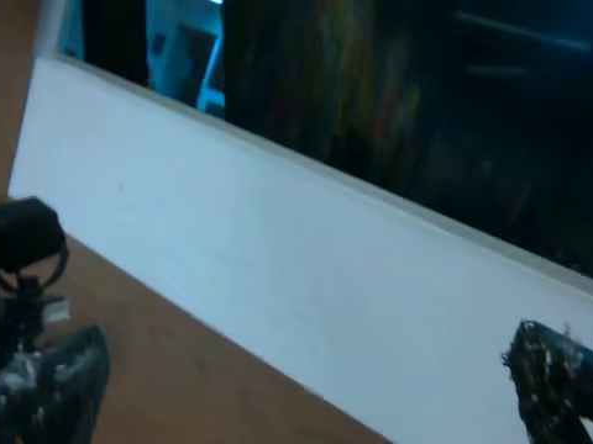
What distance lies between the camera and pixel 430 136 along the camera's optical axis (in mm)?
628

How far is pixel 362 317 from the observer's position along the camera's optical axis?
2.180ft

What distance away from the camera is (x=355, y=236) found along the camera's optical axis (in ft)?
2.16

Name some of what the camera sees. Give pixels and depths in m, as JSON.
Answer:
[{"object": "white wall", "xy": [278, 247], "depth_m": 0.715}]

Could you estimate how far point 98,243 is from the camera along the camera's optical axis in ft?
2.92

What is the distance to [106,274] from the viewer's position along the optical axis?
834 mm

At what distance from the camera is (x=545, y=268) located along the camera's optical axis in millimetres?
565

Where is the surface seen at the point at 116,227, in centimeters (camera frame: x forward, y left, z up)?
(86.4, 38.7, -1.2)

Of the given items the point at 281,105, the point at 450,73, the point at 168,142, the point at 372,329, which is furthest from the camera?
the point at 168,142

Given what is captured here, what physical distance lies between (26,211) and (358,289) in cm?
47.3

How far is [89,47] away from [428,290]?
2.965 ft

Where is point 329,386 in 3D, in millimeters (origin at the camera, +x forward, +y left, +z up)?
(699, -57, -288)

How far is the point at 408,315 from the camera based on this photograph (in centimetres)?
63.6

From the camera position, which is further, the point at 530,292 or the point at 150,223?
the point at 150,223

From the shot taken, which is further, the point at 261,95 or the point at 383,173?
the point at 261,95

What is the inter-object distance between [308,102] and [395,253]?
0.994ft

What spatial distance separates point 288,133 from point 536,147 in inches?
15.65

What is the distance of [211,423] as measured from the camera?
567mm
